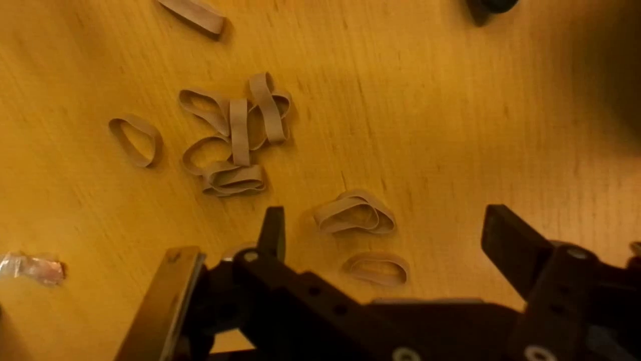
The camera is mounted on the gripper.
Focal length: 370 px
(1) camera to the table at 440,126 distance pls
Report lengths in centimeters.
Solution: 27.7 cm.
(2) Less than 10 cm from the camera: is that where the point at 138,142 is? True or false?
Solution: False.
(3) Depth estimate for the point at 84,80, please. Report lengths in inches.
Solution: 12.1 in.
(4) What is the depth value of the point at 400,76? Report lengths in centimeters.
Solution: 26.7 cm.
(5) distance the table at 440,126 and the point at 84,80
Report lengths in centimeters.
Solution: 29.3 cm.
